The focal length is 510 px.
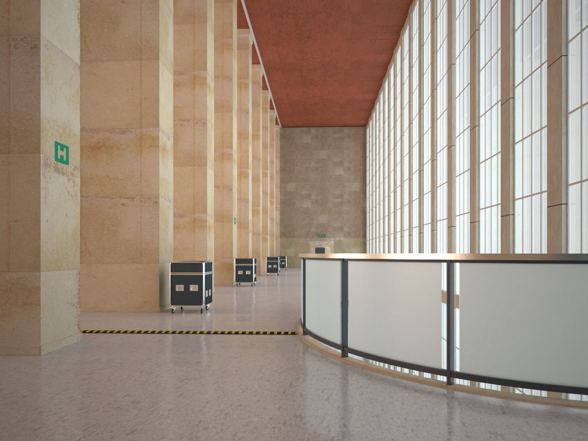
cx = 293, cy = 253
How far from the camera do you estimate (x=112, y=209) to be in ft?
51.0

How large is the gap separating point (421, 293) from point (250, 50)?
32659mm

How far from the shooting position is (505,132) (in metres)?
15.7

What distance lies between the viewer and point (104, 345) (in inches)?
386

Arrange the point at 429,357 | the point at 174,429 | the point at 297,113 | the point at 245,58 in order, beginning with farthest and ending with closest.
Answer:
the point at 297,113 → the point at 245,58 → the point at 429,357 → the point at 174,429

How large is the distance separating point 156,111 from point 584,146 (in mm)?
11585

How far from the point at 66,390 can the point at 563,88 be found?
12.2 meters

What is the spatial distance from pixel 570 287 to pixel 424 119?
24041 mm

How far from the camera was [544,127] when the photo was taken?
13.2 meters

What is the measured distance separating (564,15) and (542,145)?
3.09 metres

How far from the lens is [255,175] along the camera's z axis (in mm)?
41802

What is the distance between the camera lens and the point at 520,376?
622 centimetres

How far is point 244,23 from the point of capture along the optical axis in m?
34.3

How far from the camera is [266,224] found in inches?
1905

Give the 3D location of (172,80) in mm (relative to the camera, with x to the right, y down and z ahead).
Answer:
(-4023, -5736, 16834)

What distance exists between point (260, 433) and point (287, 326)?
7.37m

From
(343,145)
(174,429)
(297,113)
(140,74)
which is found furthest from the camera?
(343,145)

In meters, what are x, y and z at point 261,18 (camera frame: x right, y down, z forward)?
(-2.14, -15.57, 33.56)

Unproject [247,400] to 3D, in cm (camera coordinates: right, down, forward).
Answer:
(-56, 177, 612)

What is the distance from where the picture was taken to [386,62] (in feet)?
136

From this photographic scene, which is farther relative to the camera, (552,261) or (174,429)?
(552,261)

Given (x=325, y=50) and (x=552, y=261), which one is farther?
(x=325, y=50)
